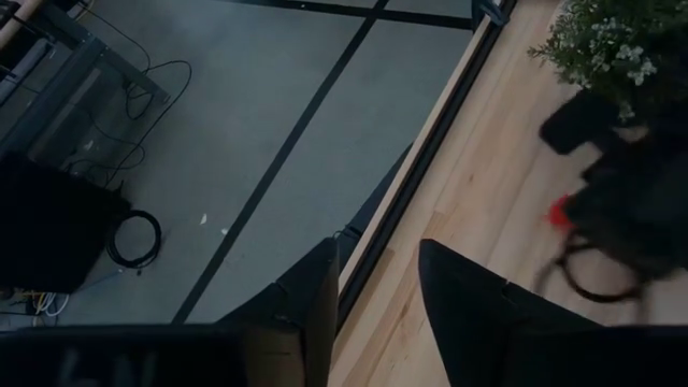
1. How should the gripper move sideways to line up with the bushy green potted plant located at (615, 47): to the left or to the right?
right
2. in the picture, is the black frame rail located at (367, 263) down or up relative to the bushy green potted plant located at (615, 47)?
down
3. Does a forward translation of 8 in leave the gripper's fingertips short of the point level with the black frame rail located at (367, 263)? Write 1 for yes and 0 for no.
1
